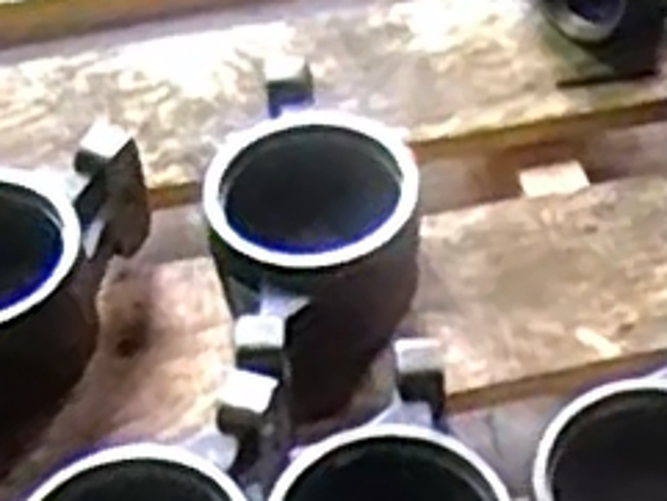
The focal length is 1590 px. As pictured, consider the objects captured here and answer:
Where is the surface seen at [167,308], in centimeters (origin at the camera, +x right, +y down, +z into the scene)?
(-9.9, 3.5, 94.8)

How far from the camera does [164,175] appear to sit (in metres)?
1.03

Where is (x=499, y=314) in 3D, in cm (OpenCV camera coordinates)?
(9.8, 3.8, 93.4)

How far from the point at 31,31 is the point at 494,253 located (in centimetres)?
40.9

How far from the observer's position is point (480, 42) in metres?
1.11

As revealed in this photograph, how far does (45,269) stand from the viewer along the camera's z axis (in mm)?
826

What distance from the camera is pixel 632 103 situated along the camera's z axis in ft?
3.45

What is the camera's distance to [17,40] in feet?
3.85

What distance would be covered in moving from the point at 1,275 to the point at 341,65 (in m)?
0.35

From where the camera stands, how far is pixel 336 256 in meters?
0.85

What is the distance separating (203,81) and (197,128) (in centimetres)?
4.8

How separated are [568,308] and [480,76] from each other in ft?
0.69

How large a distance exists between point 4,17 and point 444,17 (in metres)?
0.32

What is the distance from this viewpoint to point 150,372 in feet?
3.02

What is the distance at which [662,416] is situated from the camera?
0.77 metres

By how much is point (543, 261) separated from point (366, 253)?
151 mm

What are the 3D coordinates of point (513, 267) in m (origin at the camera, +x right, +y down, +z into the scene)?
(0.109, 0.010, 0.962)

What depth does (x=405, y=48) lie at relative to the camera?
3.667 feet
